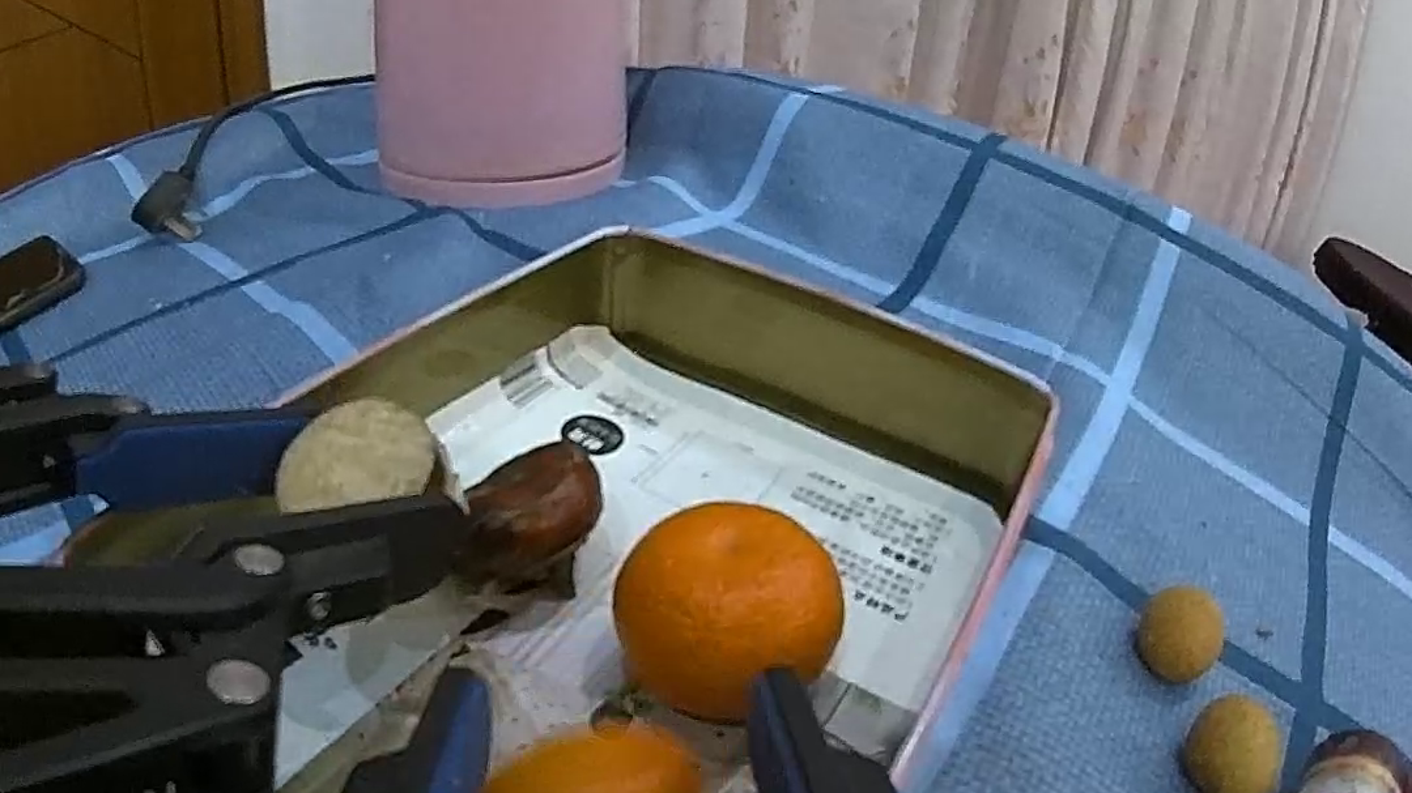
A grasp on the large orange requires a jaw opening of about 1.8 inches.
The large orange lies at roughly 5.8 inches from the camera.
